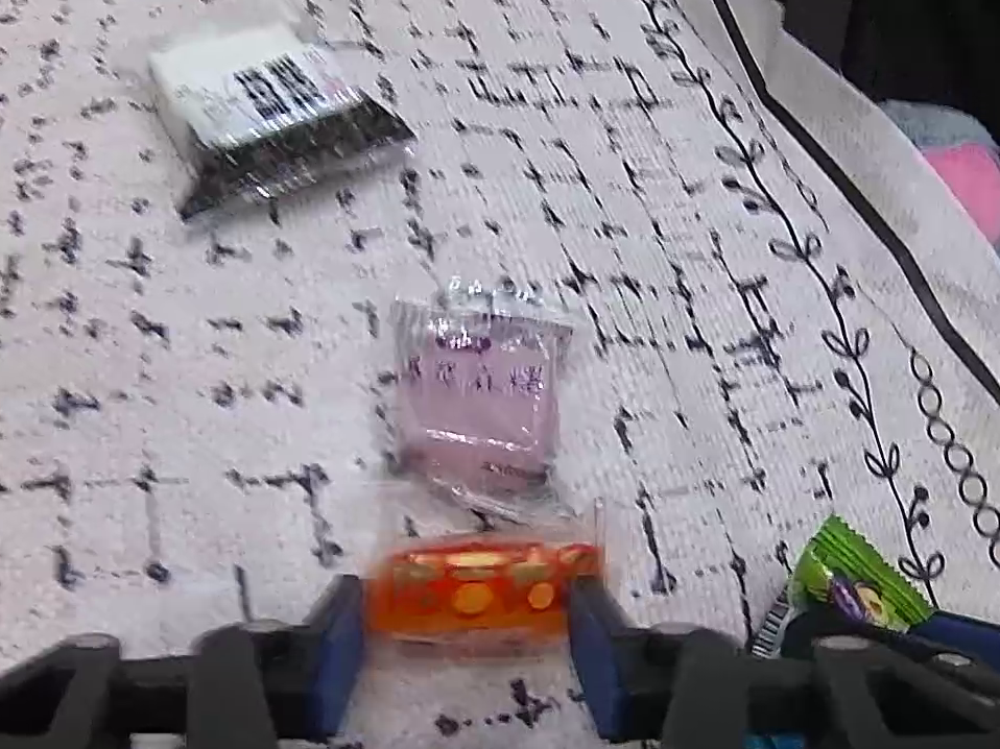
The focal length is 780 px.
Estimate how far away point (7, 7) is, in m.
0.238
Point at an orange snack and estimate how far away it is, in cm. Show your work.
Location: (451, 585)
Opposite edges: (484, 533), (484, 633)
Span in pixels = 633 - 533 = 100 px
True span: about 2.1 cm
Depth = focal length * true span / span in pixels = 780 * 2.1 / 100 = 16.4 cm
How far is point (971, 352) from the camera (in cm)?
23.2
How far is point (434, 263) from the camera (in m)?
0.217
